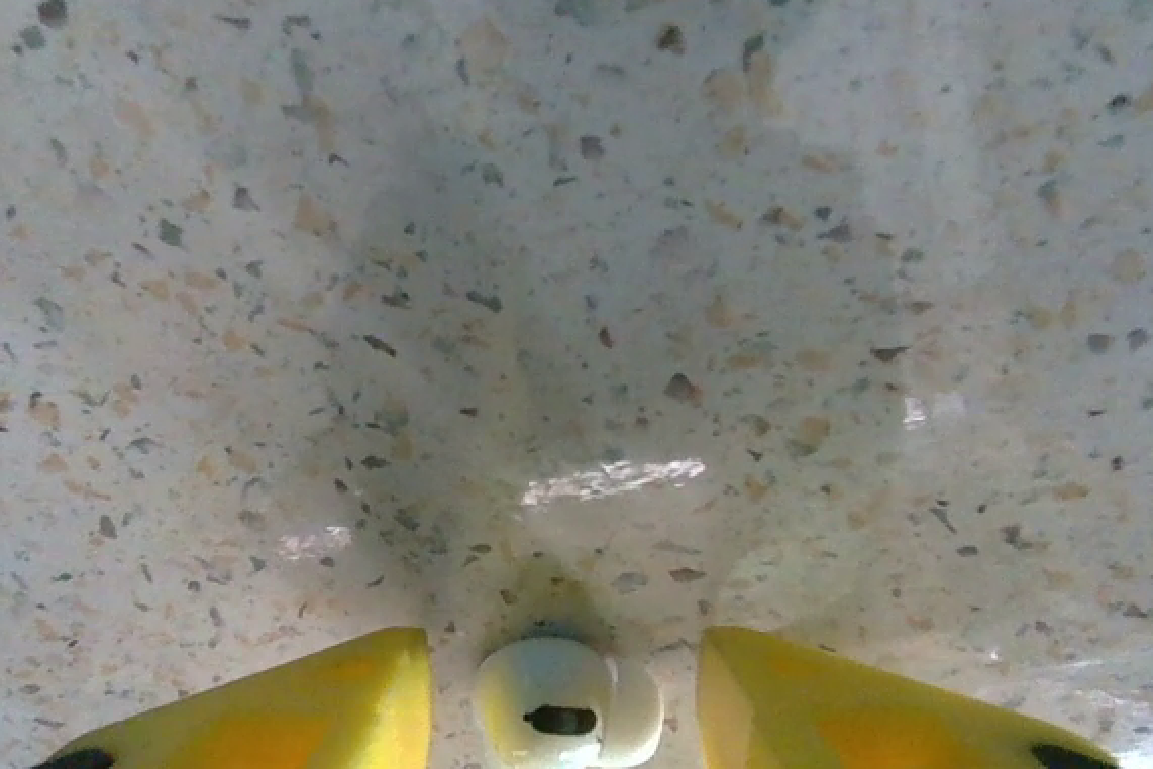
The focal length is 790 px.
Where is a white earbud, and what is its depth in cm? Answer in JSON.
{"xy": [560, 709], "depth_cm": 8.2}
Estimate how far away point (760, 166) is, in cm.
6.7
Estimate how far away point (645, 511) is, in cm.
8.6
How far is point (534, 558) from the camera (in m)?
0.091
